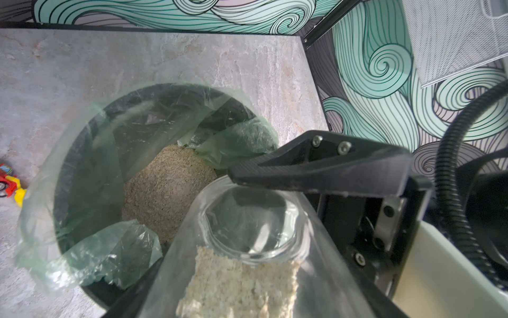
The gap between the jaw tips and the liner at [82, 137] is about 13.9 cm.
